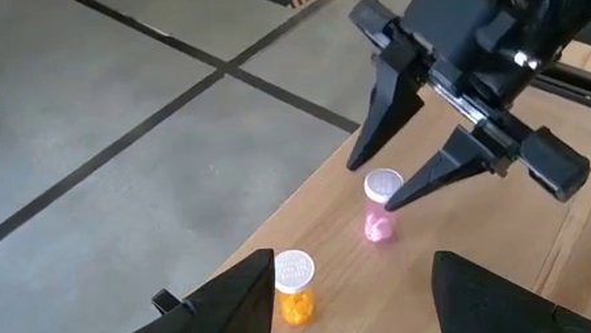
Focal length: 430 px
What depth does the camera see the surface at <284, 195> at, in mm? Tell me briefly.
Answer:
The depth at the surface at <284, 195> is 1616 mm.
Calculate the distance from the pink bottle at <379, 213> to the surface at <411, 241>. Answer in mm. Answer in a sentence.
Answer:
In the real scene, the pink bottle at <379, 213> and the surface at <411, 241> are separated by 47 mm, point to point.
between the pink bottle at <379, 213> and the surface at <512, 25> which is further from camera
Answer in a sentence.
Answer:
Ranking the pink bottle at <379, 213> and the surface at <512, 25> by depth, the farther comes out as the pink bottle at <379, 213>.
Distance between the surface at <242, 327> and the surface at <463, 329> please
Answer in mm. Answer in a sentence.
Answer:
A string stretched from the surface at <242, 327> to the surface at <463, 329> would measure 46 mm.
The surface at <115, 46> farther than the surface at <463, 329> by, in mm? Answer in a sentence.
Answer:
Seen from the camera, the surface at <115, 46> lies further off than the surface at <463, 329> by about 2342 mm.
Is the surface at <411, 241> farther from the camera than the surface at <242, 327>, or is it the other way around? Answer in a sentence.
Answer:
For the surface at <411, 241> versus the surface at <242, 327>, the deeper object is the surface at <411, 241>.
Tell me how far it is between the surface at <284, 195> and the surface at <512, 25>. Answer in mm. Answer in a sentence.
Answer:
The segment joining the surface at <284, 195> and the surface at <512, 25> has a length of 1402 mm.
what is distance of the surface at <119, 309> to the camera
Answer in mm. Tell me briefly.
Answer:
The surface at <119, 309> is at a depth of 1351 mm.
